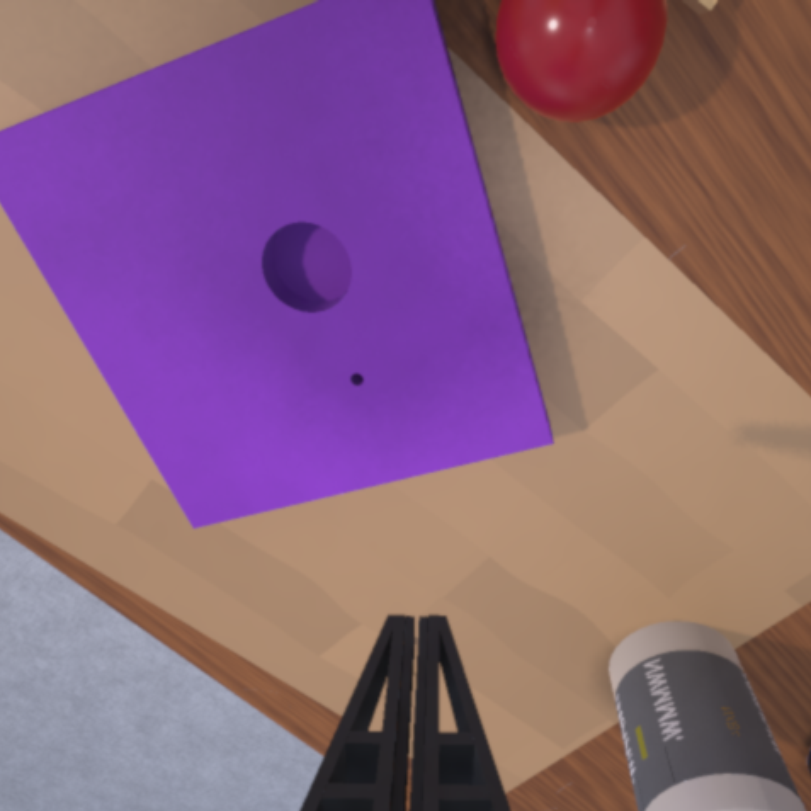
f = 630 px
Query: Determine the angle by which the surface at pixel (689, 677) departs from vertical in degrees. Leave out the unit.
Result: 0
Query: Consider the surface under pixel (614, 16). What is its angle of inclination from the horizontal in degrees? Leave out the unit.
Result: 14
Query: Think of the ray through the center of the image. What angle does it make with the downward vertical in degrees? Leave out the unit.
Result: 27
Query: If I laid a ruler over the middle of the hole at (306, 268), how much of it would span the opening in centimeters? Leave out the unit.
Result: 2.7
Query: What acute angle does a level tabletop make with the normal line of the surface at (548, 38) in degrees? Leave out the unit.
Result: 63
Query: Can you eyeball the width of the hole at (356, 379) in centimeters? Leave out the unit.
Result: 0.4
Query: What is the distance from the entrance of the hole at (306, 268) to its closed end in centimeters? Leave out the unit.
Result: 1.1
